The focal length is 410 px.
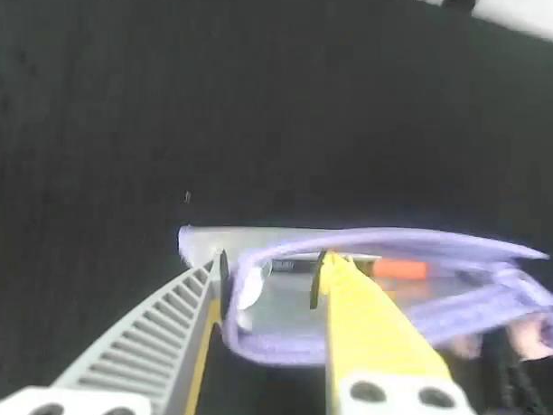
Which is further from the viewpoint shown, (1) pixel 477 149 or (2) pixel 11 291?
(1) pixel 477 149

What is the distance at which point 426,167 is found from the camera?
38.4 cm

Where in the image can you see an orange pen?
(398, 268)

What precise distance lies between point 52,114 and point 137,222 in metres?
0.107

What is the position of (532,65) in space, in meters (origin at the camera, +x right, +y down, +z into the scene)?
(0.267, -0.148, 0.430)

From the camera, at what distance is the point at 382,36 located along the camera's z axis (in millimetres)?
396

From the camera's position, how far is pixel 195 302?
110 mm

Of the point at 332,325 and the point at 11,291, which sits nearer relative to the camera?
the point at 332,325

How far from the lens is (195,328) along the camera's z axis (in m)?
0.100

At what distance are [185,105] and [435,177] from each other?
235 millimetres

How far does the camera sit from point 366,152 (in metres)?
0.372

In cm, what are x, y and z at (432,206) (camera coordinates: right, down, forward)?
(14.2, -0.1, 37.9)

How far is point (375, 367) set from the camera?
0.086 meters

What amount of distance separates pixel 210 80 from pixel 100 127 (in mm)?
97

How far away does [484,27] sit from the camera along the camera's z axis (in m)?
0.423

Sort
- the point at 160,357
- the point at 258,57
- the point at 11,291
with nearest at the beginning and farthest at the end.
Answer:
the point at 160,357 < the point at 11,291 < the point at 258,57

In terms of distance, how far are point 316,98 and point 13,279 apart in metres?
0.281

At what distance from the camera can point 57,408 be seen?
7.0cm
